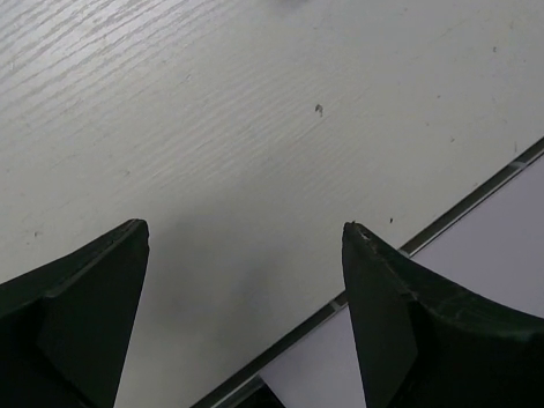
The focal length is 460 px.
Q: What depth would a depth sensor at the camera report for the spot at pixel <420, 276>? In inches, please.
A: approximately 3.8 in
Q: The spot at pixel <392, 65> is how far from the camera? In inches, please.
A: approximately 10.2 in
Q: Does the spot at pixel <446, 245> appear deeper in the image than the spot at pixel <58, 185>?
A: yes
